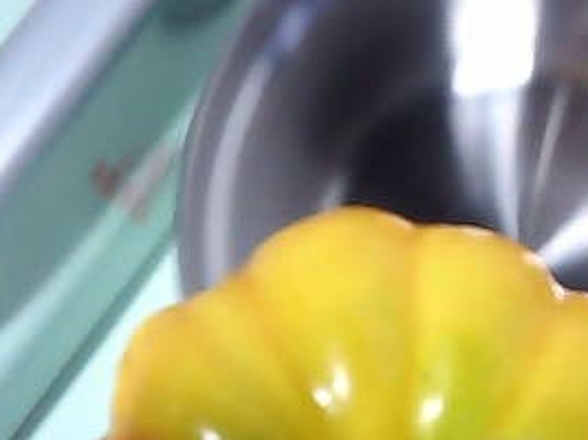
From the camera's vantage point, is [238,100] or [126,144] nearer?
[238,100]

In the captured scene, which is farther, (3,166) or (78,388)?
(78,388)

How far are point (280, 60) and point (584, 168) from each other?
0.083 metres

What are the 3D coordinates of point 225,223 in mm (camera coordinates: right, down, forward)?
(-15, 1, 218)

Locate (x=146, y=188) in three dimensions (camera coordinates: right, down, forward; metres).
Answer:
(-0.039, -0.008, 0.270)

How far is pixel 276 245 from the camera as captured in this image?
0.368 ft

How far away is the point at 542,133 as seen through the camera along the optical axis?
0.806 ft

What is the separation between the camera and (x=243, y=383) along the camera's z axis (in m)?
0.100

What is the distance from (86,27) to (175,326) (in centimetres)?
14.4

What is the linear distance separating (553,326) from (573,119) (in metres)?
0.151

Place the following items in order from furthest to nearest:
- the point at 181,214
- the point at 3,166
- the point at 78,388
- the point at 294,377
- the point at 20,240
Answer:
the point at 78,388, the point at 20,240, the point at 3,166, the point at 181,214, the point at 294,377

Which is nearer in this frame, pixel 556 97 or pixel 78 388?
pixel 556 97

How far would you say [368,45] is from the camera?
0.232 meters

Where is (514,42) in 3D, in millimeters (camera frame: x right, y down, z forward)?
(53, -43, 239)

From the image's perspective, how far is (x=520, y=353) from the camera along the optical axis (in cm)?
10.0

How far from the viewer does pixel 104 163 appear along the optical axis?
267mm

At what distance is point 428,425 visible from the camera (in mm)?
97

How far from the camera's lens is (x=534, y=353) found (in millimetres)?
100

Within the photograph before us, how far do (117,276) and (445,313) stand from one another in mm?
193

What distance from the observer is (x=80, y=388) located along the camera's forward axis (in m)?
0.293

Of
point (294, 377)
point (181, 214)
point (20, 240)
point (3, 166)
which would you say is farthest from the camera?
point (20, 240)

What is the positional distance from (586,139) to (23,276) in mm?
148

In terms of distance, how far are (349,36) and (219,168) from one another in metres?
0.044
